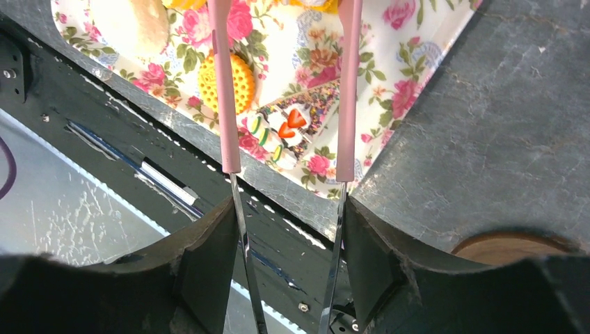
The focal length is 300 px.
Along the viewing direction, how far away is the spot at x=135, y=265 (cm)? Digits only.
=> 7
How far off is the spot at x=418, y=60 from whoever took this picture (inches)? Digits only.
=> 7
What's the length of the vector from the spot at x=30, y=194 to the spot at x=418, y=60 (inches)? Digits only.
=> 21
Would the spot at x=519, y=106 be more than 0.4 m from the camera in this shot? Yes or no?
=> no
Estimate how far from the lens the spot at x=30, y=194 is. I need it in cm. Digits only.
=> 42
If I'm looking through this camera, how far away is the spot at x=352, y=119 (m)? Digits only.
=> 0.13
